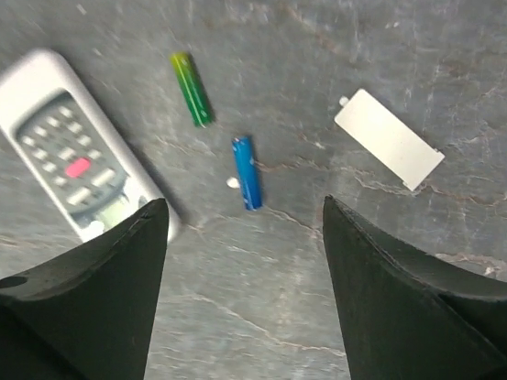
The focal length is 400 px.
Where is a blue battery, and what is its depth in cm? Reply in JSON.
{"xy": [247, 172], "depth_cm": 22.8}
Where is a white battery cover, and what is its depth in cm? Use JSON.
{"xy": [388, 136], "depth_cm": 22.2}
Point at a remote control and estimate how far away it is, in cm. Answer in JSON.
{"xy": [74, 156], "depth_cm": 22.6}
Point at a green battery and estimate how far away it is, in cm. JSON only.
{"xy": [192, 90], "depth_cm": 22.4}
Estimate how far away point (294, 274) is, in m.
0.241
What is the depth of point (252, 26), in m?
0.225
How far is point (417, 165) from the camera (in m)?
0.223
